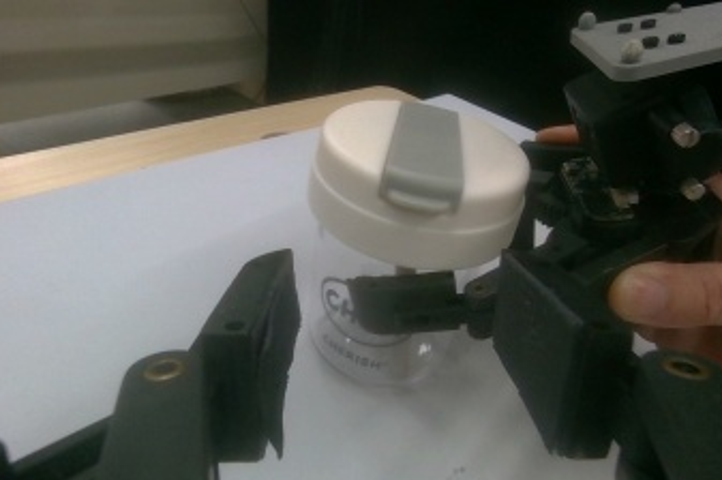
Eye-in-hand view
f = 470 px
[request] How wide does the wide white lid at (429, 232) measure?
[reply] From the image, the width of the wide white lid at (429, 232) is estimated at 7 centimeters.
